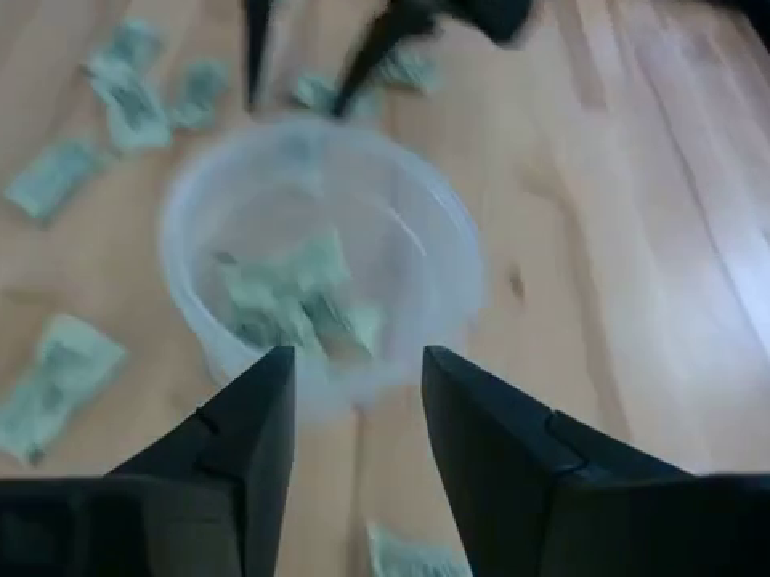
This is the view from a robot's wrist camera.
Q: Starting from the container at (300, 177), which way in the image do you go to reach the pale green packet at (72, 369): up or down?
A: down
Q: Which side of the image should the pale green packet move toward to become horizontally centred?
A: right
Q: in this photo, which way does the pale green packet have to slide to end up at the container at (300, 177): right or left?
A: right
